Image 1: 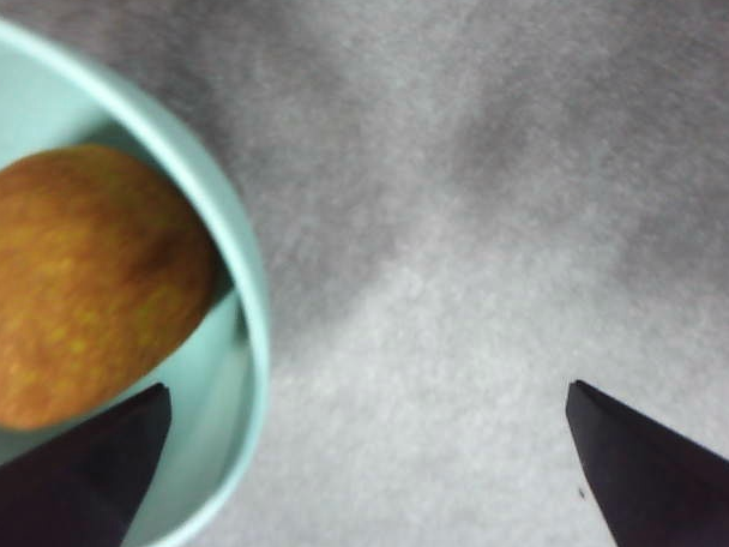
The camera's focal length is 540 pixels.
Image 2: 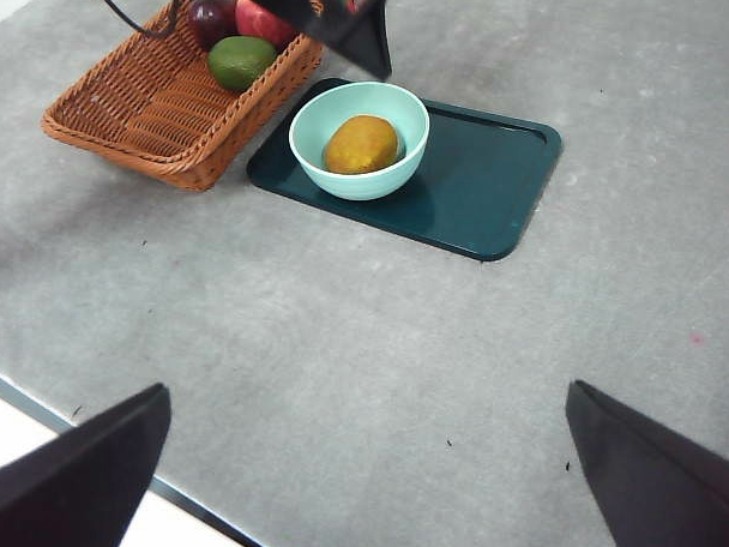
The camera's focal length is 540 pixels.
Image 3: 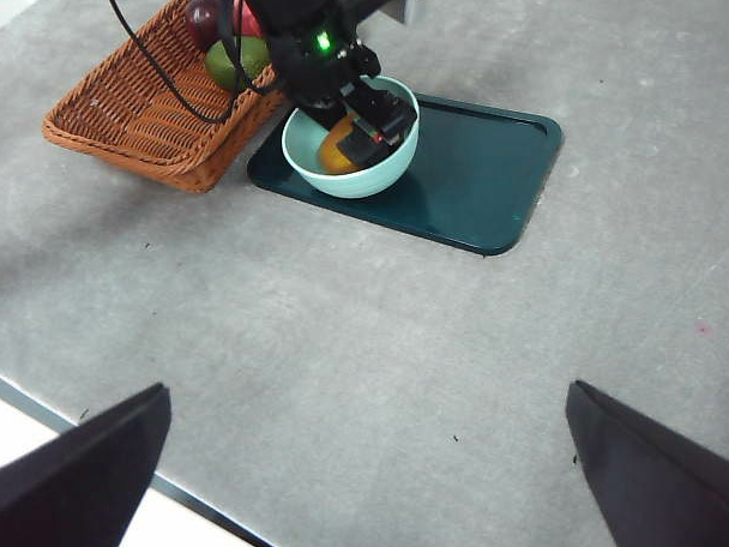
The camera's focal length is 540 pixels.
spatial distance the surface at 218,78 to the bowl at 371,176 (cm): 23.3
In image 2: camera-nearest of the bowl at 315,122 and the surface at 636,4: bowl at 315,122
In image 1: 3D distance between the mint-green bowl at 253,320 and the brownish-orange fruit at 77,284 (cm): 4.0
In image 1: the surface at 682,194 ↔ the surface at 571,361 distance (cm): 5.5
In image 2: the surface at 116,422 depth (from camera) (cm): 10.2
